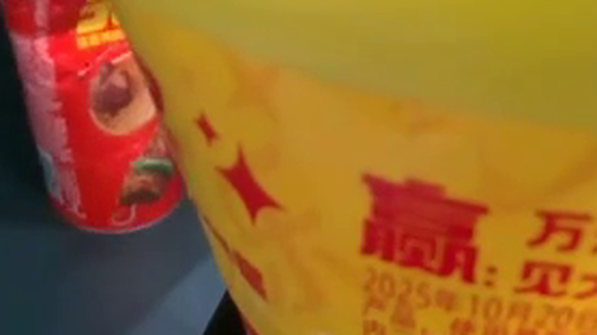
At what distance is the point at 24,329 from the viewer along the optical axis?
32.7cm

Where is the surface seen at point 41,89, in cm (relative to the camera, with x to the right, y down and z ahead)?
(-10.1, -3.1, 30.0)

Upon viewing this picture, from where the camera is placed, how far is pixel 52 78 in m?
0.30

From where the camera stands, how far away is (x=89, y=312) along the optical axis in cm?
33.8

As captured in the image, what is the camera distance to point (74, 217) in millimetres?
357

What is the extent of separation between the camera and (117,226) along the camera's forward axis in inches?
14.24

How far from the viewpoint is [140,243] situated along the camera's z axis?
0.37 m

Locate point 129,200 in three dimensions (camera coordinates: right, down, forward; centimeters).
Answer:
(-8.0, 1.7, 35.5)

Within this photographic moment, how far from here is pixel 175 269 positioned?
0.36 meters

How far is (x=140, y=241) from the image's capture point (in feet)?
1.22

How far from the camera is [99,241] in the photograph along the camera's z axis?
36.7 cm
